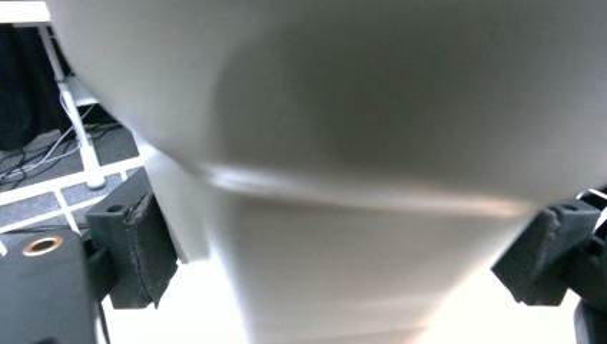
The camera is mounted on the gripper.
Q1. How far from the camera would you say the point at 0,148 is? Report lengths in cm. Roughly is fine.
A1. 153 cm.

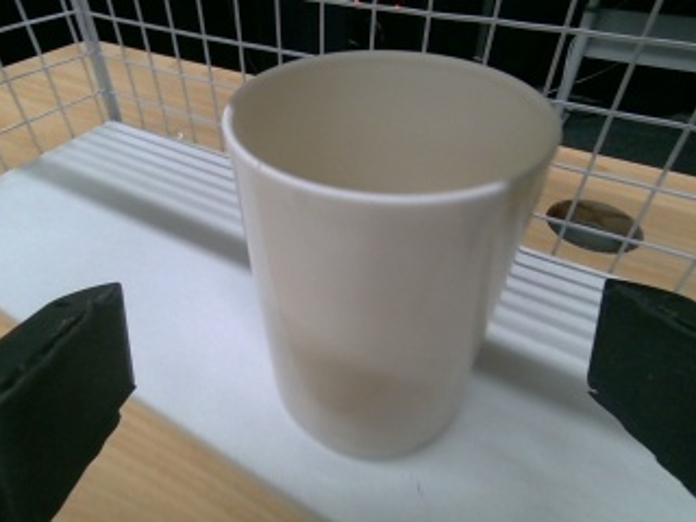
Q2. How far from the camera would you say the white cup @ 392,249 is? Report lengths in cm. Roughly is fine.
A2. 8 cm.

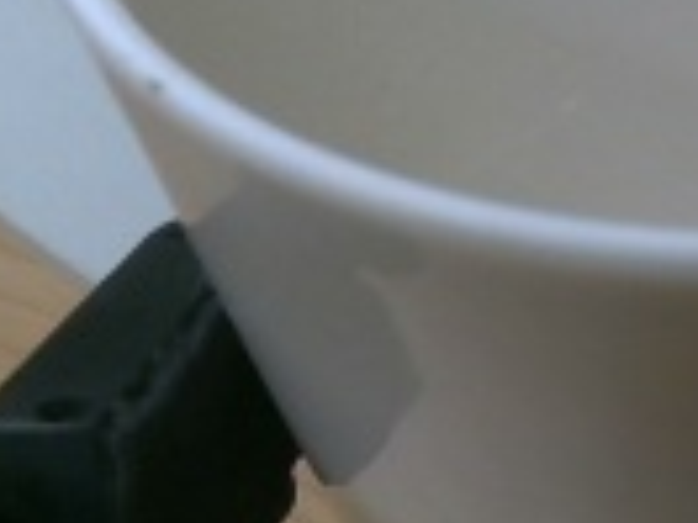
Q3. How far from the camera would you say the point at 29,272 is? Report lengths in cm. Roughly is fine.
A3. 23 cm.

